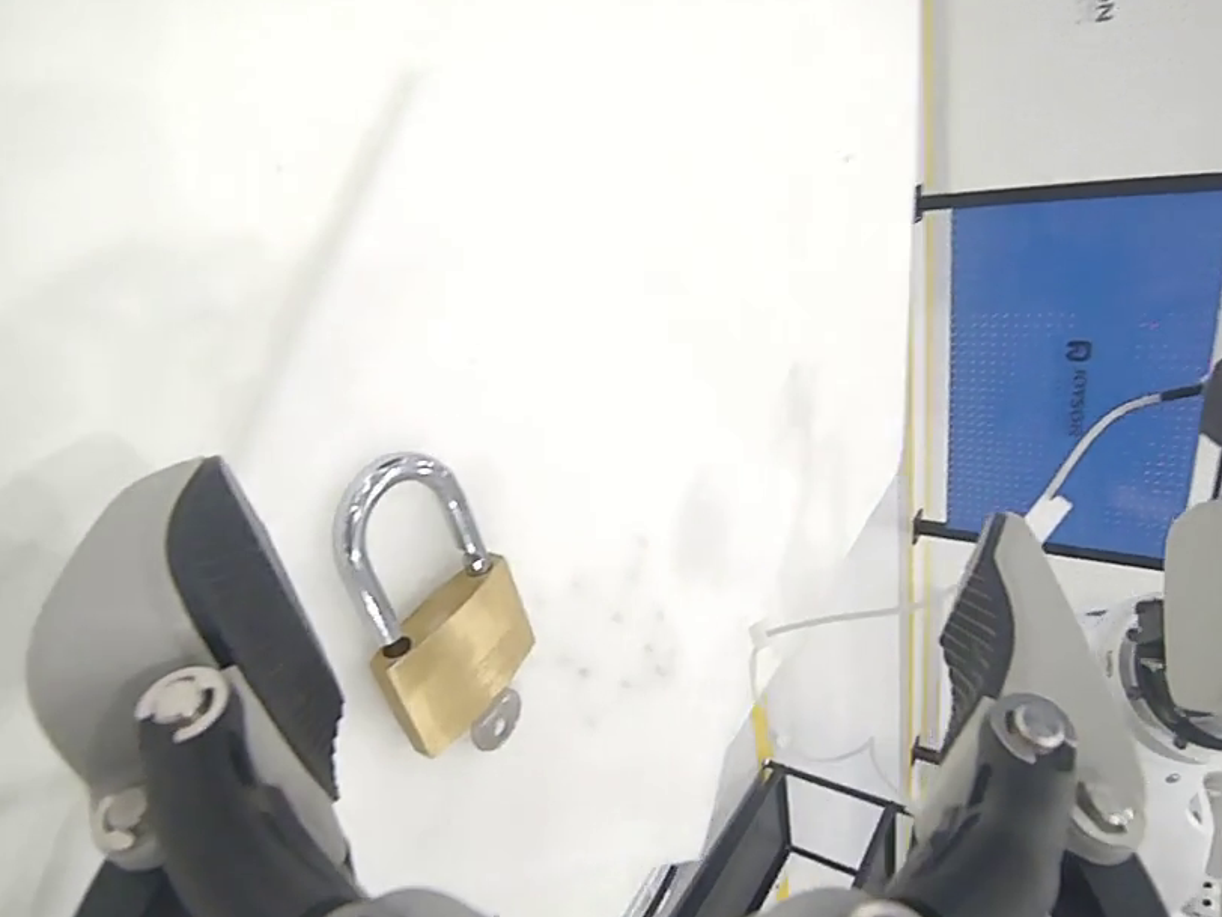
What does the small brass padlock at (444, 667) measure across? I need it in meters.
around 0.040 m
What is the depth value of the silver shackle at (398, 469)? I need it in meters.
around 0.174 m
